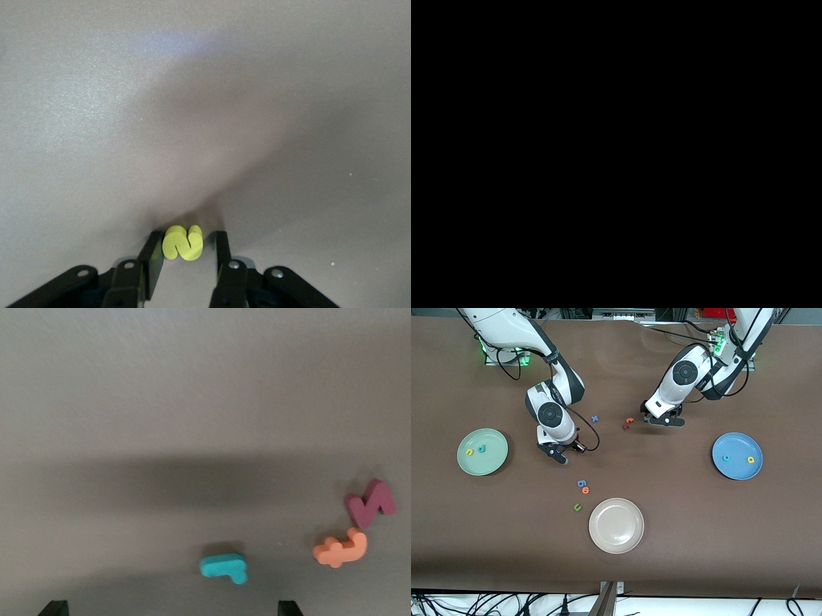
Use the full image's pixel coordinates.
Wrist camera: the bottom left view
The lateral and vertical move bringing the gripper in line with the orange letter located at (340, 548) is 9.7 centimetres right and 1.3 centimetres up.
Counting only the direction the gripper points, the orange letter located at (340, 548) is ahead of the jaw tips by 4.8 centimetres.
